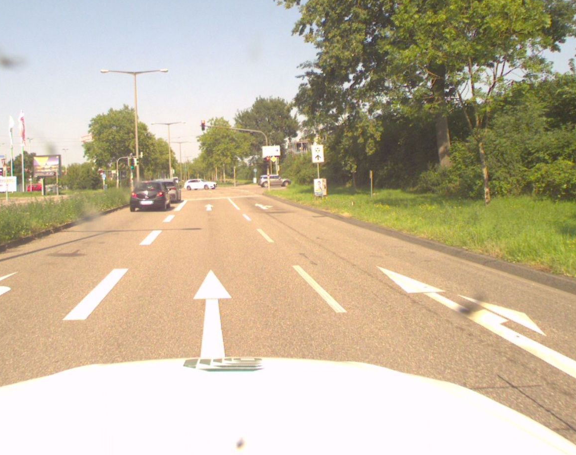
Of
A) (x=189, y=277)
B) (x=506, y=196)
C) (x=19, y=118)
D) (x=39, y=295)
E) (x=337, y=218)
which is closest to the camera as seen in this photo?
(x=39, y=295)

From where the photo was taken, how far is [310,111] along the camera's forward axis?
1112 inches

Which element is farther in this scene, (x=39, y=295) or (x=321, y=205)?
(x=321, y=205)

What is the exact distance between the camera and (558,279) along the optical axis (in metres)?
6.98

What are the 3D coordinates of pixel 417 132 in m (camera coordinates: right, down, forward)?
(7.64, -5.76, 30.30)

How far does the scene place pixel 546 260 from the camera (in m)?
7.52

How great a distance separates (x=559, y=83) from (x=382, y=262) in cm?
1736

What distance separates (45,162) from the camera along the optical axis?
192ft

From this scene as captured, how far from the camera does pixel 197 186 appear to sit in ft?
205

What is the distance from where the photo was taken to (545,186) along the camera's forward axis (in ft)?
54.1

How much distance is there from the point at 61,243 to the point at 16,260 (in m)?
2.63

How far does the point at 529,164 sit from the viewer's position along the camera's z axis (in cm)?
2009

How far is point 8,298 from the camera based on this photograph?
6.08m

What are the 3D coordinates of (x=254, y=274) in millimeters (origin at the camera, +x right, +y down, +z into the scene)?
(-594, 727, 7855)

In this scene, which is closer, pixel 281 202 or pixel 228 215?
pixel 228 215

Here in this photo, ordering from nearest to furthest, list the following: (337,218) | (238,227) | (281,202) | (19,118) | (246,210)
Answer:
(238,227) → (337,218) → (246,210) → (281,202) → (19,118)

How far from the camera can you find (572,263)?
7327 mm

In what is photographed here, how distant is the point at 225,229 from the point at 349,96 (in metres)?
14.0

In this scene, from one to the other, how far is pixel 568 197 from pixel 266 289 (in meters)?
13.3

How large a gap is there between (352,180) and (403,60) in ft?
70.1

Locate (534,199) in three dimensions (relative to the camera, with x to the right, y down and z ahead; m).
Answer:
(8.11, -1.02, 17.68)

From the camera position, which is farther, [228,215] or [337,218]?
[228,215]

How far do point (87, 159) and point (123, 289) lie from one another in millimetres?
71774
